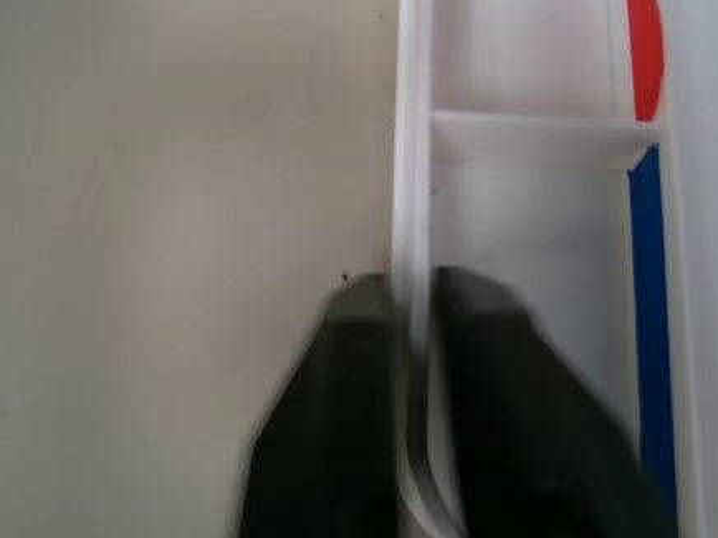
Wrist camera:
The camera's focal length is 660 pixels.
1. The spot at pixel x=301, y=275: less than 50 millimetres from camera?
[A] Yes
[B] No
B
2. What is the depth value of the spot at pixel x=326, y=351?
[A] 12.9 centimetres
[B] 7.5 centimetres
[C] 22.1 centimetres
B
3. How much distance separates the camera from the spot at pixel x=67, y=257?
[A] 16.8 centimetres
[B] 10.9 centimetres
B
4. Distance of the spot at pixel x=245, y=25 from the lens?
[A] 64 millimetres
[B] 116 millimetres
B
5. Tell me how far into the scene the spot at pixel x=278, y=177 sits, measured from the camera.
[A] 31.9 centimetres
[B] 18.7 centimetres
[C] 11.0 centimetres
C
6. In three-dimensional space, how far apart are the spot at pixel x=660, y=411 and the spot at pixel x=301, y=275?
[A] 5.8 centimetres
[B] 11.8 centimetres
A
